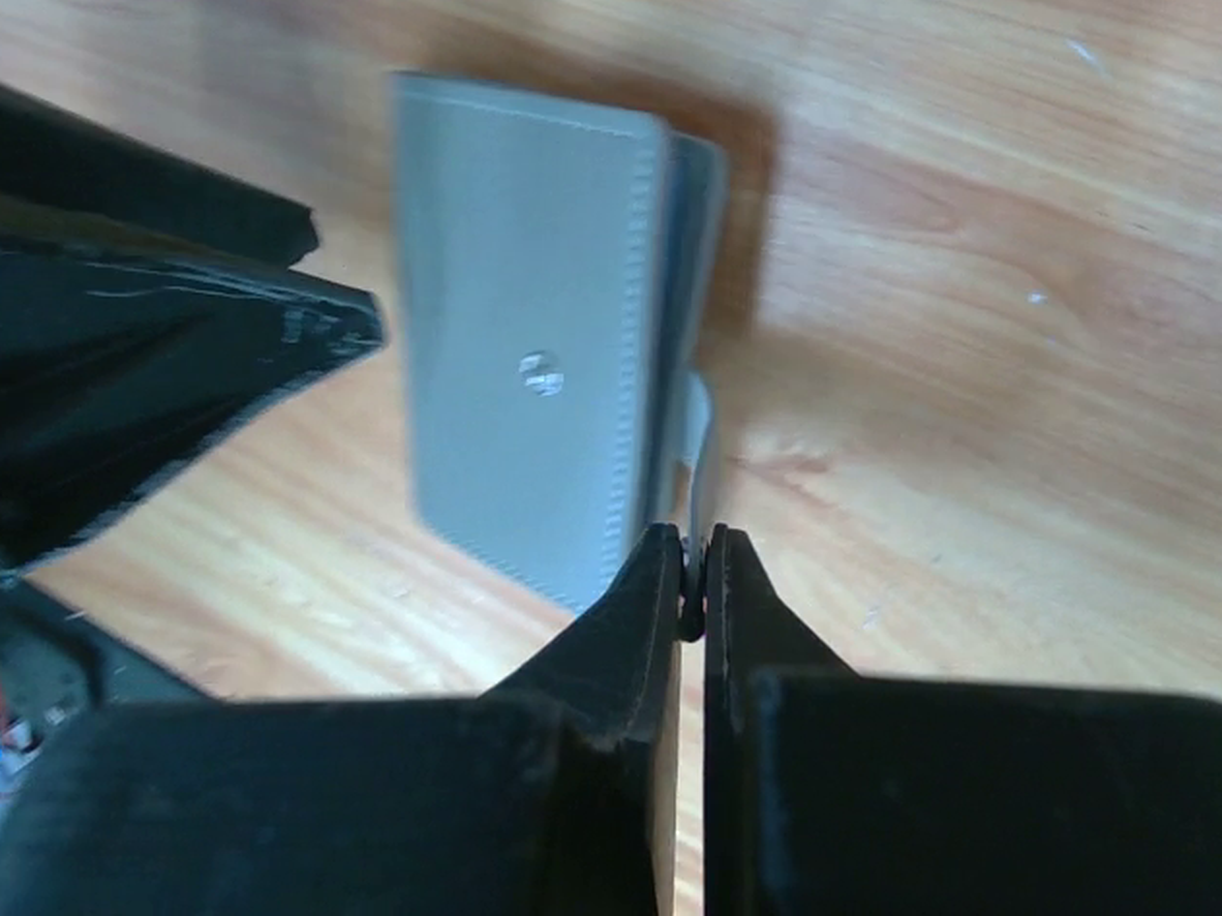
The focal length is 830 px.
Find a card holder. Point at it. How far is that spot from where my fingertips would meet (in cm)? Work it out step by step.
Where the fingertips would meet: pixel (657, 547), depth ≈ 14.9 cm
Card holder: pixel (558, 198), depth ≈ 14.9 cm
Ahead = object depth - fingertip depth = 14.9 - 14.9 = 0.0 cm
Right of the fingertips ≈ -1.8 cm
Down from the fingertips ≈ -6.2 cm
Total distance = √(ahead² + right² + down²) = √(0.0² + (-1.8)² + (-6.2)²) = 6.5 cm
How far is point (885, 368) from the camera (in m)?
0.166
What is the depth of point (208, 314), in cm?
15.0
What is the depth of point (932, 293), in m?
0.156
